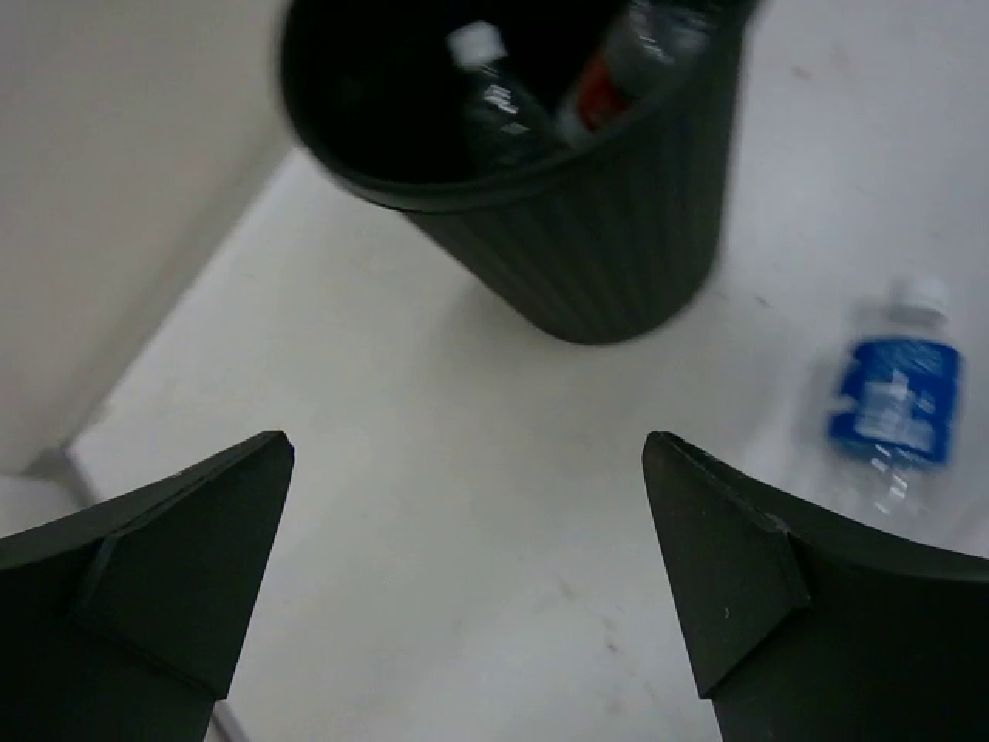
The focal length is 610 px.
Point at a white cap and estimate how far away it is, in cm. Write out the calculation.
Pixel: (475, 45)
Edges: (452, 56), (500, 34)
Size in the image = √((500 − 452)² + (56 − 34)²) = 53 px
Actual size ≈ 3.4 cm
Depth = focal length × actual size / size in the image = 610 × 3.4 / 53 = 39.1 cm
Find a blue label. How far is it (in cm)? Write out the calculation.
Pixel: (898, 390)
Edges: (888, 450), (902, 339)
Size in the image = √((902 − 888)² + (450 − 339)²) = 112 px
Actual size ≈ 6.7 cm
Depth = focal length × actual size / size in the image = 610 × 6.7 / 112 = 36.5 cm
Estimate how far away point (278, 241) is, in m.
0.64
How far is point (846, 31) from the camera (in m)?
0.47
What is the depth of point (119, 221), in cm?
61.6
